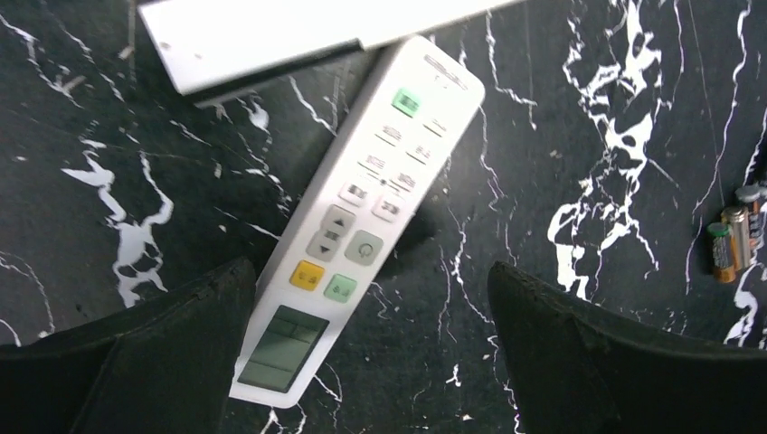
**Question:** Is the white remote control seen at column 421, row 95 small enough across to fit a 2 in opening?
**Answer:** Yep

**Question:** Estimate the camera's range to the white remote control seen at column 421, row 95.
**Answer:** The depth is 129 mm.

